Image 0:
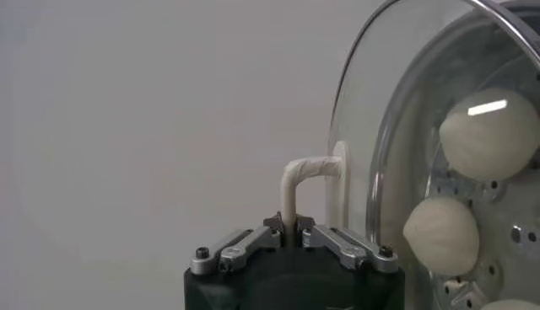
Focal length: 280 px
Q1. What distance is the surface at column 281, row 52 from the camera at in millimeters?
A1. Close to 565 mm.

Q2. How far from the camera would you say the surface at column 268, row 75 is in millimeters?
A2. It's about 559 mm away.

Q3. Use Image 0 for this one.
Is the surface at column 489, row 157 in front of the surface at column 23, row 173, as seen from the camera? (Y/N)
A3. Y

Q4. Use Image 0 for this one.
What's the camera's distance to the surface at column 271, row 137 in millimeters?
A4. The camera is 547 mm from the surface at column 271, row 137.

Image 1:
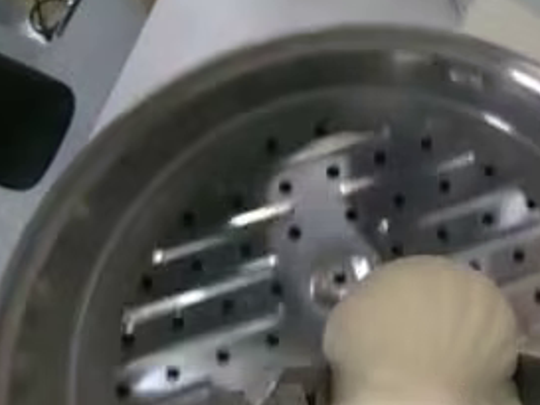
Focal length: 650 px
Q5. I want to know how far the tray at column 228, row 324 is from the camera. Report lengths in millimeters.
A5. Maybe 327 mm.

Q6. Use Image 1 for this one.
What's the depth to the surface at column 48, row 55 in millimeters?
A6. That's 1080 mm.

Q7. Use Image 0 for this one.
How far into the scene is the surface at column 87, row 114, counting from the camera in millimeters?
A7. It's roughly 530 mm from the lens.

